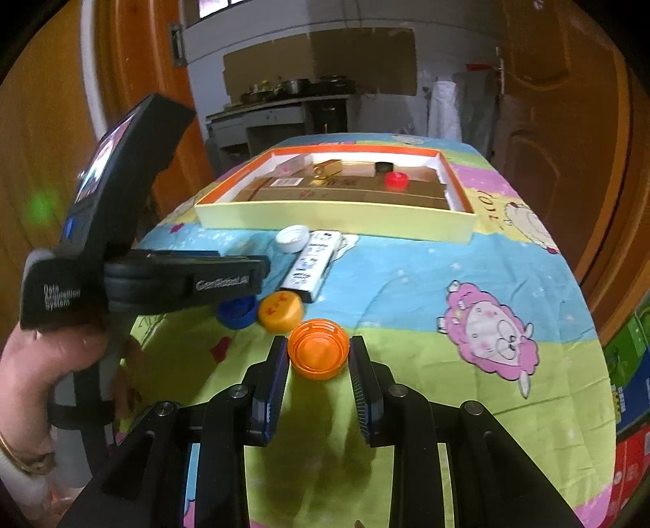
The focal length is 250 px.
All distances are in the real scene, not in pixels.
Straight-line distance, pixel 212,90 to pixel 501,145: nine feet.
The depth of pixel 310,117 exceeds that of pixel 316,327 by five feet.
From where the picture was taken, pixel 212,90 is about six feet away.
